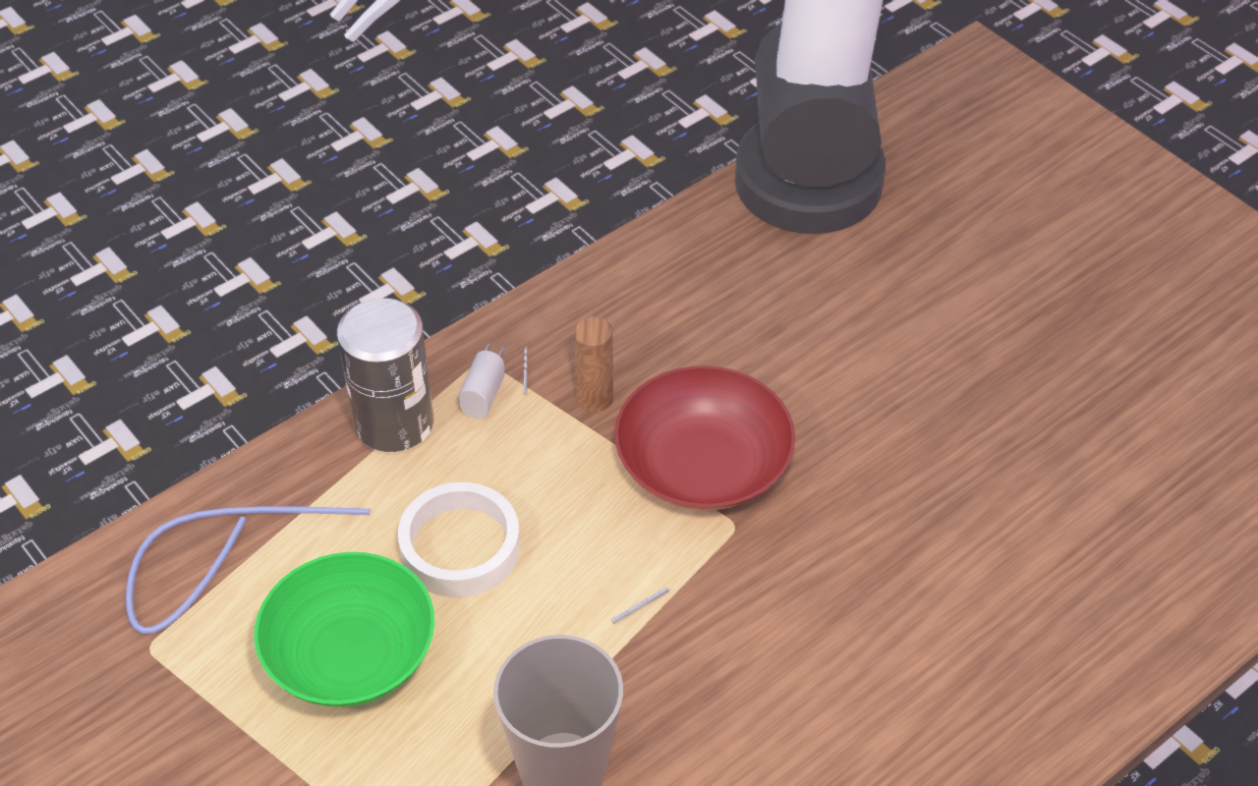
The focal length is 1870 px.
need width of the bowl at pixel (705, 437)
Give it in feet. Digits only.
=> 0.5
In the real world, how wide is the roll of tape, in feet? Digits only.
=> 0.3
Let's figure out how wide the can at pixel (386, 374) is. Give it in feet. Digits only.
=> 0.2
